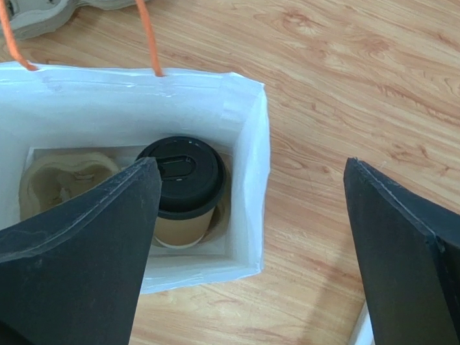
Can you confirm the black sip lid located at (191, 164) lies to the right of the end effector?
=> no
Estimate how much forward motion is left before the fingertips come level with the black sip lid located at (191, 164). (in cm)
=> 13.3 cm
